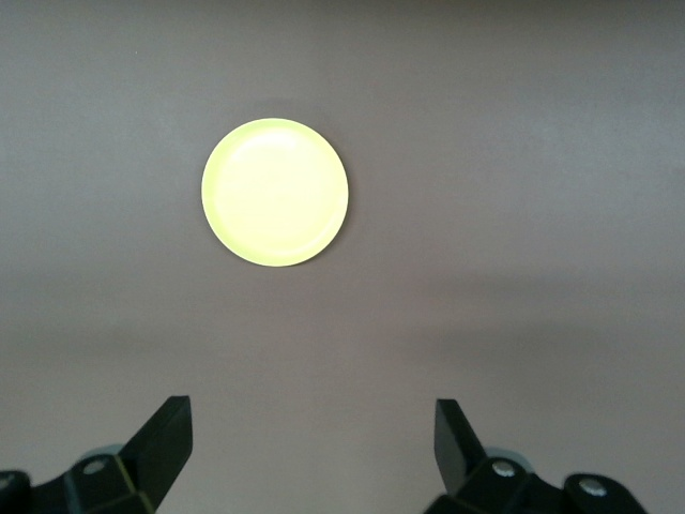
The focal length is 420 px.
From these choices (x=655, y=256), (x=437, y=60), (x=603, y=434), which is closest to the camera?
(x=437, y=60)

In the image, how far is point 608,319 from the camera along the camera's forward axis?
22.13 inches

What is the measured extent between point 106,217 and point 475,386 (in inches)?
21.69

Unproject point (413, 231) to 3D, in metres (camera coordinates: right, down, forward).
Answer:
(0.090, -0.035, 0.546)

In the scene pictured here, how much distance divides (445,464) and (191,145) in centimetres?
50.7

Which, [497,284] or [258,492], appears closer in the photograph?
[497,284]

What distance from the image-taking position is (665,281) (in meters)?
0.55

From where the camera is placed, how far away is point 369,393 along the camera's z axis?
580 millimetres

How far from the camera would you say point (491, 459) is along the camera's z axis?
0.11m

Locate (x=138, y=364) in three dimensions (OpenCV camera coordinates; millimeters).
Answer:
(-289, 148, 575)

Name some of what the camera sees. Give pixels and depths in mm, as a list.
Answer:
- yellow plate (275, 191): 534 mm

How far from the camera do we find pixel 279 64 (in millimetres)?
516

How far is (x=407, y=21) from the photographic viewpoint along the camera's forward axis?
50.7cm

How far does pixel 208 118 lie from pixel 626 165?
54.3cm

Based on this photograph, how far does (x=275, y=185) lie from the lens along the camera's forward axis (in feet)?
1.75

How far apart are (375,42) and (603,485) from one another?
52.6cm

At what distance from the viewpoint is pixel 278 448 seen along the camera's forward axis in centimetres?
59.3

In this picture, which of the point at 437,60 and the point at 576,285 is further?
the point at 576,285
